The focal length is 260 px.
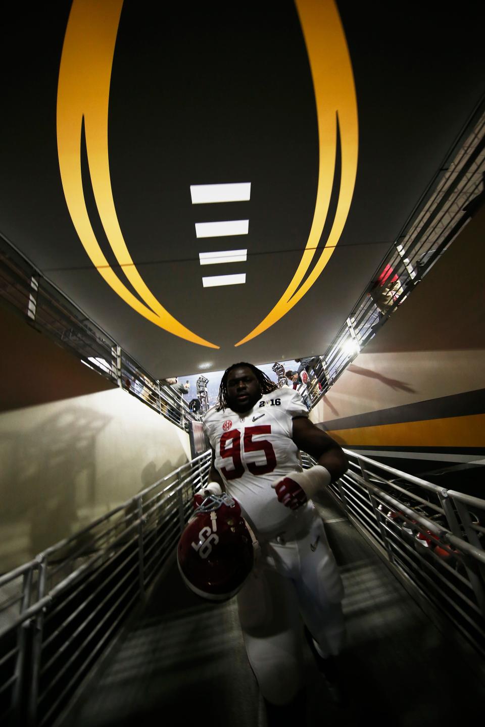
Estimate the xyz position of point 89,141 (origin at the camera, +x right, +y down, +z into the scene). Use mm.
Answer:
(-1360, -1974, 2270)

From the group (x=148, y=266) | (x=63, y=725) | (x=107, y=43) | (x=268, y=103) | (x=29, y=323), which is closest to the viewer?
(x=63, y=725)

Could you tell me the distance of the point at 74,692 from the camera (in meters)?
1.59

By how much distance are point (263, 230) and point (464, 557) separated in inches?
143

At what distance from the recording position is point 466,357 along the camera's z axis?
7.84ft

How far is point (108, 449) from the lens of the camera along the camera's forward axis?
385 cm

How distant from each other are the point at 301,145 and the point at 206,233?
1369mm

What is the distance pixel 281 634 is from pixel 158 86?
3.62 metres

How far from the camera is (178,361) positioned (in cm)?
662

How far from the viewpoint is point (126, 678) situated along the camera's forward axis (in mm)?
1675

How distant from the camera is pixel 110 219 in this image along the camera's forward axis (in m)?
2.93

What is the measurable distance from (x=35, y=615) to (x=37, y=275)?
11.4 feet

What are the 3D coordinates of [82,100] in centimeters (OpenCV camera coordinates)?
(-127, -209, 204)

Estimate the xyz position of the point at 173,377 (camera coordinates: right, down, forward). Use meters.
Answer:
(-2.12, 0.44, 7.82)

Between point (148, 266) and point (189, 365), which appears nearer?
point (148, 266)

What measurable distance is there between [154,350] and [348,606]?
5.26 meters

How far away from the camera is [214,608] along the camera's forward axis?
2277mm

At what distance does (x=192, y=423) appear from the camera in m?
8.05

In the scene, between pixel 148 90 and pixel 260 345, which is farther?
pixel 260 345

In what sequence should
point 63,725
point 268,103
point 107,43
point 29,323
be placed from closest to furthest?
point 63,725, point 107,43, point 268,103, point 29,323

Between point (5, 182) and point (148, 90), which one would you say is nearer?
point (148, 90)

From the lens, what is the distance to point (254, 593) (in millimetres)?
1246

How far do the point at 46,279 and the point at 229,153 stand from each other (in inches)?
116
